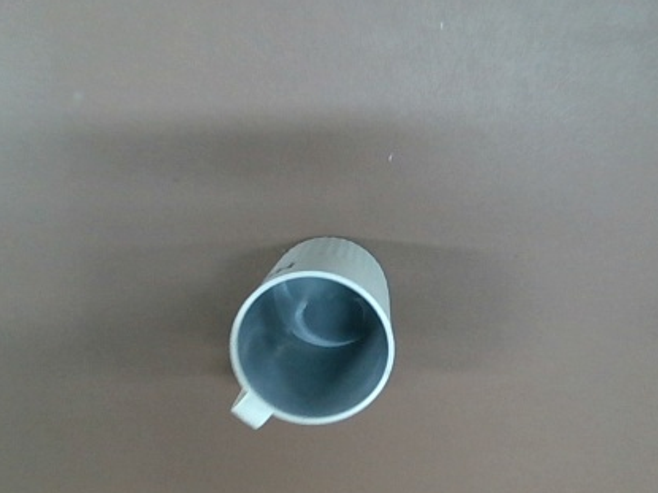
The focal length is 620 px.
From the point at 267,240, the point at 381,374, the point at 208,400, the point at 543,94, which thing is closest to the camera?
the point at 381,374

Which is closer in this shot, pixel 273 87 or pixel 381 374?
pixel 381 374

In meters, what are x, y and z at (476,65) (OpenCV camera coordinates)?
(0.085, -0.104, 0.362)

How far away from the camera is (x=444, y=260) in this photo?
389mm

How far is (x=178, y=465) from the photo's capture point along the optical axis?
444 mm

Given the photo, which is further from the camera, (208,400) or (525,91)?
(208,400)

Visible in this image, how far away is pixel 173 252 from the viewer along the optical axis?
40.7 cm

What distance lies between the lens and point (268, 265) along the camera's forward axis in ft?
1.321

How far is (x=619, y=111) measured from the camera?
0.358 meters

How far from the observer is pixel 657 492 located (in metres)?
0.409

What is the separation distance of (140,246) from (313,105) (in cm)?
14.6

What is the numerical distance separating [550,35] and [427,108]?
79 millimetres

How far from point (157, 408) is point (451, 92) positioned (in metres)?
0.291

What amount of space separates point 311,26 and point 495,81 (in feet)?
0.365

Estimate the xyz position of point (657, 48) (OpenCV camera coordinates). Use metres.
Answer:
(0.184, -0.111, 0.349)

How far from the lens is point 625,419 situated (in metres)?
0.400

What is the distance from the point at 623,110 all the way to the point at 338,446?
0.284 m

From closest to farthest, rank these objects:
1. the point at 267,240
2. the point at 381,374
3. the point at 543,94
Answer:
the point at 381,374 < the point at 543,94 < the point at 267,240

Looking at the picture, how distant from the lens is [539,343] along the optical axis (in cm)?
39.5

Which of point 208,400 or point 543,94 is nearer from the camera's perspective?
point 543,94

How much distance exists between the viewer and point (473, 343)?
0.400 m

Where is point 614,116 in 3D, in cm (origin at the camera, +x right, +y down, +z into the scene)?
(16.6, -7.5, 35.9)

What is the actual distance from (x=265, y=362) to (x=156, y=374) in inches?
4.59
